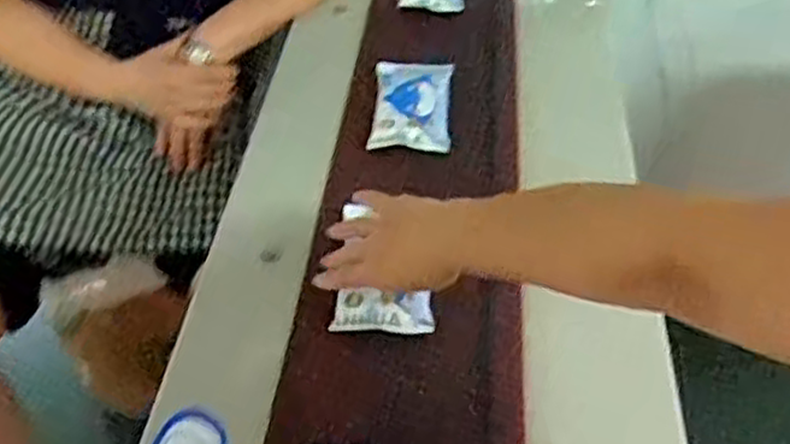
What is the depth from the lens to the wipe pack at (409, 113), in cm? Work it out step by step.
Opposite edges: (410, 63), (411, 150)
True size across the line of sight: about 9.6 cm
Size in the image = sqrt((411 - 410)^2 + (150 - 63)^2) = 87 px
Focal length: about 800 px
Distance from the camera = focal length * true size / size in the image = 800 * 9.6 / 87 = 88.3 cm
